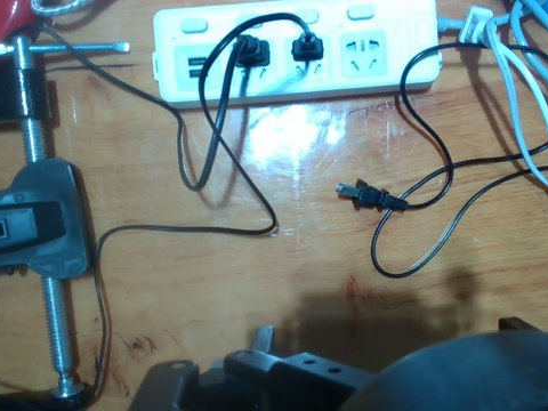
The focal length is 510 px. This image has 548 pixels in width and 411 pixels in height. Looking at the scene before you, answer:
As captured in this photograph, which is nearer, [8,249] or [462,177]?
[8,249]

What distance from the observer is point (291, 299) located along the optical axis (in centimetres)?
42.5

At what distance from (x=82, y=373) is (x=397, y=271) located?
0.274m

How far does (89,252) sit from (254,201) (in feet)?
0.461

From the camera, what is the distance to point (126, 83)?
0.421 meters

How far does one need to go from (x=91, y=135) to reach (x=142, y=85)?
0.191 ft

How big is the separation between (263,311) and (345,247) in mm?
86

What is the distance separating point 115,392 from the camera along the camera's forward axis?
0.434 meters

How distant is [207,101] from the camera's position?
399 mm

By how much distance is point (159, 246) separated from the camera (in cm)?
43.0

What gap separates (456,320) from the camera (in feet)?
1.378

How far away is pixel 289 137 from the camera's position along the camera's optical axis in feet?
1.389

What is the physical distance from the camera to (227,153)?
42.4 cm

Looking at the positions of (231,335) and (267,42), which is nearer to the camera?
(267,42)

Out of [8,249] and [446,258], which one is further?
[446,258]

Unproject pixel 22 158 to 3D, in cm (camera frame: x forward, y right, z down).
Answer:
(43.1, -20.5, -3.9)

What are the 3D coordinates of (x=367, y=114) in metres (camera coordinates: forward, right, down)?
(0.421, 0.076, -0.074)

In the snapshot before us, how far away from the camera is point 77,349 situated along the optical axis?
43.4cm

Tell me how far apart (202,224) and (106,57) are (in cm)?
15.6

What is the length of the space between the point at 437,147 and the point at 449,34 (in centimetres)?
9.1

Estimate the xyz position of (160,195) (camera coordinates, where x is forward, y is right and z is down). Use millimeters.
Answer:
(429, -93, -8)
